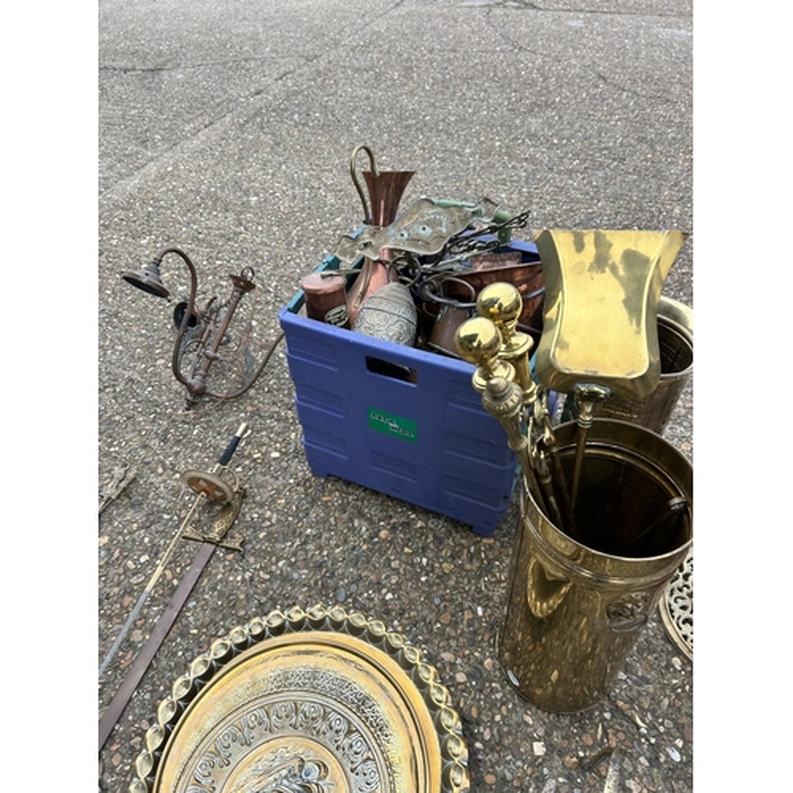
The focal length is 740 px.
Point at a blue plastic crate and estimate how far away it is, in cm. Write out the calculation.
Pixel: (397, 419)
Edge pixels: (279, 321), (508, 505)
Apparent size = √((508 - 279)² + (505 - 321)²) = 294 px
True size ≈ 50.6 cm
Distance from the camera = focal length · true size / apparent size = 740 · 50.6 / 294 = 127.4 cm
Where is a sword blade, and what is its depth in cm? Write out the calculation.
Pixel: (153, 644)
Edge pixels: (99, 749), (210, 543)
Apparent size = √((210 - 99)² + (749 - 543)²) = 234 px
True size ≈ 40.1 cm
Distance from the camera = focal length · true size / apparent size = 740 · 40.1 / 234 = 126.8 cm
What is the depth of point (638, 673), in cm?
125.5
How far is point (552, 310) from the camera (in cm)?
97.6
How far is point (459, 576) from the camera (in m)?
1.376
